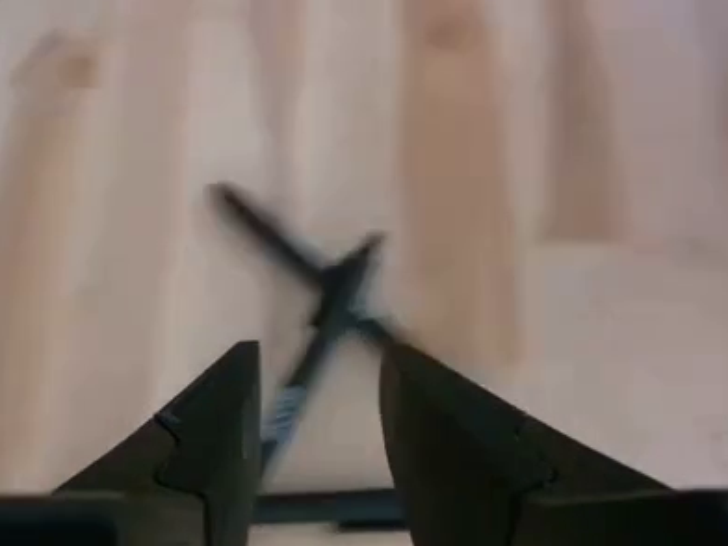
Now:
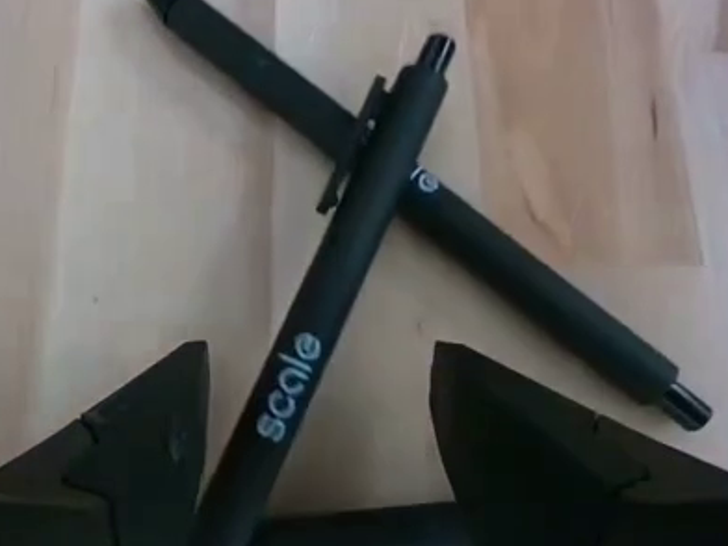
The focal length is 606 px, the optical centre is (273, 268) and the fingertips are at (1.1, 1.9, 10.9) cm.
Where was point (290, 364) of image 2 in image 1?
[287, 401]
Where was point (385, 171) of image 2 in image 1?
[347, 306]
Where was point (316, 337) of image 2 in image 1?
[304, 387]
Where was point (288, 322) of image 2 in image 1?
[291, 381]
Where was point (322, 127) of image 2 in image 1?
[315, 276]
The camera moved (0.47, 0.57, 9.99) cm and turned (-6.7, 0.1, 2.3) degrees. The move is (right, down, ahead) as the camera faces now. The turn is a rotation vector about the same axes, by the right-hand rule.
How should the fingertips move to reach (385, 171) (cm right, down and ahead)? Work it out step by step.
Same point in image 1: (347, 306)
Lens distortion: small
With the camera's turn undone = (347, 306) rotated by (6.7, -0.1, -2.3) degrees = (346, 232)
Shift in y = 232 − 171 = 61 px
Pixels from centre = 232 − 268 = -36 px
Depth = (focal length × move down − pixels from centre × move ahead) ÷ shift = (606 × 0.57 − (-36) × 9.99) ÷ 61 = (345.42 − (-359.64)) ÷ 61 = 705.06 ÷ 61 = 11.6 cm
Right of the camera = (x − centre x) × depth ÷ focal length = (385 − 273) × 11.6 ÷ 606 = 2.1 cm
Down from the camera = (y − centre y) × depth ÷ focal length = (171 − 268) × 11.6 ÷ 606 = -1.9 cm
Offset = (right, down, depth) − fingertips = (2.1, -1.9, 11.6) − (1.1, 1.9, 10.9) = (1.0, -3.8, 0.7) cm
Is that point where the fingertips would close? no
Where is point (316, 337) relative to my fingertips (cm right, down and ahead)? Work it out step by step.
Same point in image 1: (304, 387)
Lens distortion: small, but the parallax is too slight for a reliable depth
Estimated depth ≈ 10.0 cm
Right of the camera = (x − centre x) × depth ÷ focal length = (316 − 273) × 10.0 ÷ 606 = 0.7 cm
Down from the camera = (y − centre y) × depth ÷ focal length = (337 − 268) × 10.0 ÷ 606 = 1.1 cm
Offset = (right, down, depth) − fingertips = (0.7, 1.1, 10.0) − (1.1, 1.9, 10.9) = (-0.4, -0.8, -0.9) cm
Is that point where the fingertips would close? yes
